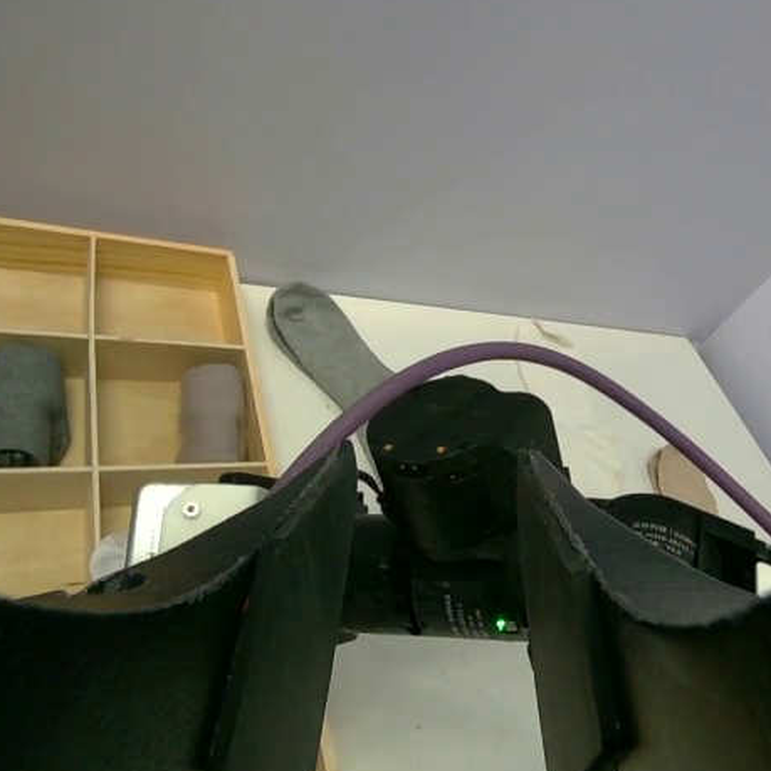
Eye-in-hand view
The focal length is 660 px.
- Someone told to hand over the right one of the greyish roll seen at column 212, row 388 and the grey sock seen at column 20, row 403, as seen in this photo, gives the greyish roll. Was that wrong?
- No.
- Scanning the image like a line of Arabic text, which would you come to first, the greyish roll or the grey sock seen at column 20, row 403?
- The greyish roll.
